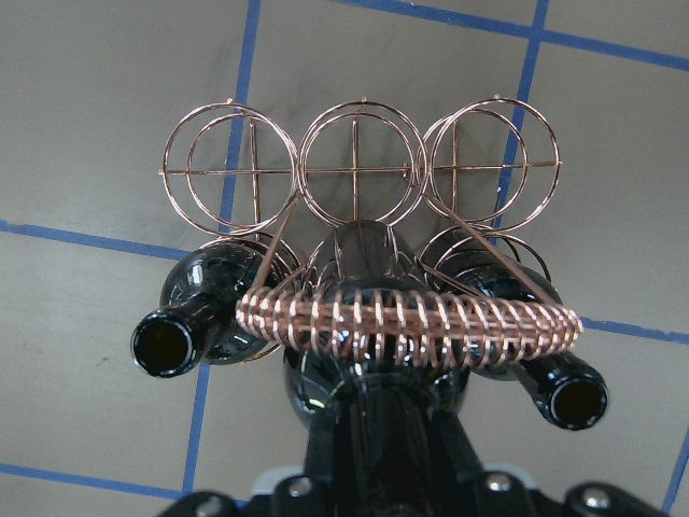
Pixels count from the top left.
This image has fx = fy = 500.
How far off is the surface at [447, 285] from whoever took this picture?
a) 47.3 cm
b) 101.0 cm
c) 69.1 cm
d) 32.4 cm
Answer: d
How far is the surface at [338, 136] from me, looking through this camera?
a) 93.0 cm
b) 42.8 cm
Answer: b
I want to know how far the surface at [453, 150] is from the camera.
a) 117.4 cm
b) 26.1 cm
c) 71.1 cm
d) 43.1 cm
Answer: d
What's the distance from my viewpoint to the surface at [208, 422]?
a) 47.3 cm
b) 25.8 cm
c) 14.1 cm
d) 86.9 cm
Answer: a
At what distance from the camera does the surface at [43, 401] appear?
a) 23.1 cm
b) 5.7 cm
c) 46.7 cm
d) 11.4 cm
Answer: c
What's the z-distance of the surface at [347, 49] from the camera?
a) 41.7 cm
b) 22.3 cm
Answer: a
Quick one: depth of the surface at [655, 93]?
a) 27.1 cm
b) 42.8 cm
Answer: b
